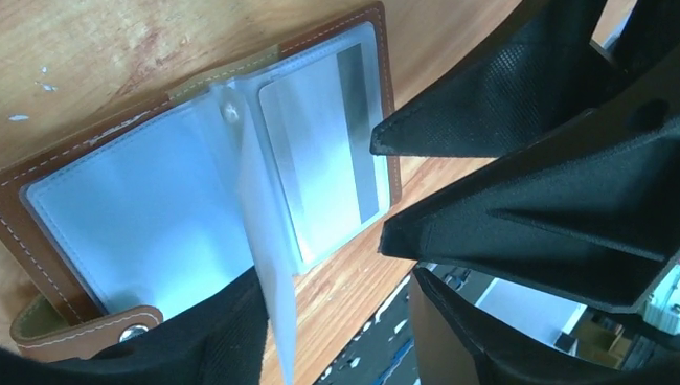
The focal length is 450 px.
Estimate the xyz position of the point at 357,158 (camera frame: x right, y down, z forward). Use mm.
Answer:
(8, -15, 202)

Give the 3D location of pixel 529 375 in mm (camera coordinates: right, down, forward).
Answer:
(25, 24, 57)

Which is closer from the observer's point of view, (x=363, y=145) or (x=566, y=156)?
(x=566, y=156)

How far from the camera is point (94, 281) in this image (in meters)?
0.136

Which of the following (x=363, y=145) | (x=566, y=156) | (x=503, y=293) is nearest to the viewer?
(x=566, y=156)

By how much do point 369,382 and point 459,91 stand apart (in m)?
0.227

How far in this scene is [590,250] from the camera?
14.1 centimetres

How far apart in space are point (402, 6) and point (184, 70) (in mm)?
105

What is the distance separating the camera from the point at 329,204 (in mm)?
201

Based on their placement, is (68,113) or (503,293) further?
(503,293)

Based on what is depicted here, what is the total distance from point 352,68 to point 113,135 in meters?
0.091

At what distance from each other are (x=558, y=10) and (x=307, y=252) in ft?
0.442

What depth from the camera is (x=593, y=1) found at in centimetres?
15.5

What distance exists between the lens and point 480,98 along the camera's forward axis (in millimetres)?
176

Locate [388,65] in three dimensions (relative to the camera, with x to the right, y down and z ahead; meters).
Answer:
(0.022, -0.057, 0.206)

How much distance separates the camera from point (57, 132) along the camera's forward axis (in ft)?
0.418

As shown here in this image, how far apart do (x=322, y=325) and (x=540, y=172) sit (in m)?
0.166

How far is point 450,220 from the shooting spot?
0.135 m

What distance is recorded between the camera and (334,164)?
0.194 metres

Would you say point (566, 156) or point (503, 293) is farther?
point (503, 293)

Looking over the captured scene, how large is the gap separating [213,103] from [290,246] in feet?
0.237

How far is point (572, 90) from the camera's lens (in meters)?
0.175

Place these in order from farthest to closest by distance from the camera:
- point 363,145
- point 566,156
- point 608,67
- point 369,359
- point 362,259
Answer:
point 369,359, point 362,259, point 363,145, point 608,67, point 566,156
